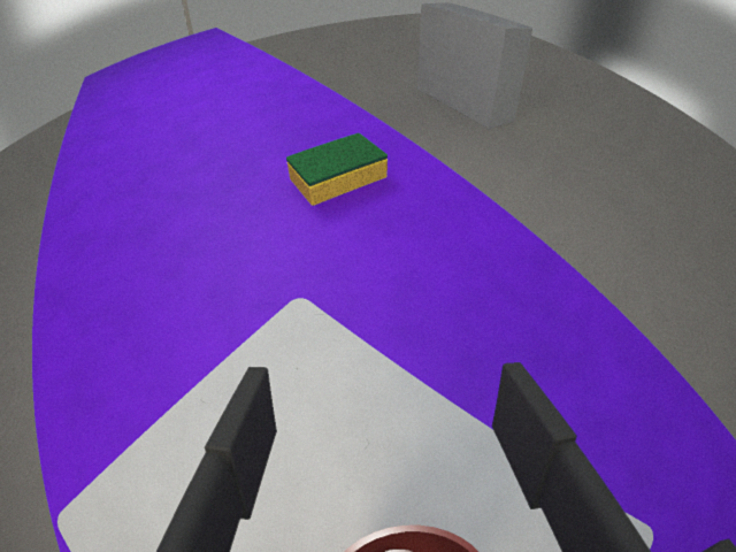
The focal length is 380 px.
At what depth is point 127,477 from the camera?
22.4 centimetres

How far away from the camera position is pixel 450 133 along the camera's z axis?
6.599ft

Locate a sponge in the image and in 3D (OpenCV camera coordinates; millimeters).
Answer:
(337, 168), at (-34, -120, 409)

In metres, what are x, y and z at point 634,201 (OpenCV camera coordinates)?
(1.441, -0.401, 1.654)

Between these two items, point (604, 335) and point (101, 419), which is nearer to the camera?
point (101, 419)

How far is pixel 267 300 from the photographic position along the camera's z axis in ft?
1.102

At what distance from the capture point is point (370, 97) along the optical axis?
7.706 ft

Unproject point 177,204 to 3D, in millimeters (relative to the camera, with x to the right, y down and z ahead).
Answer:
(-244, -92, 434)

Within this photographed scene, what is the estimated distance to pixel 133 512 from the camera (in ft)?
0.679

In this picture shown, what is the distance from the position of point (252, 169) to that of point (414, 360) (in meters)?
0.336

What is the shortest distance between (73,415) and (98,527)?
0.354 feet

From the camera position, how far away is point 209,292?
1.124 ft

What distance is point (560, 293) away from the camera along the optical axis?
335 mm

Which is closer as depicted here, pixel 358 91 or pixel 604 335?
pixel 604 335

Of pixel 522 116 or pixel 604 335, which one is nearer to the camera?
pixel 604 335

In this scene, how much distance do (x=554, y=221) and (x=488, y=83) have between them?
0.933 metres

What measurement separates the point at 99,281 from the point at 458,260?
15.62 inches

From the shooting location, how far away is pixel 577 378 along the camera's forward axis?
0.277 metres
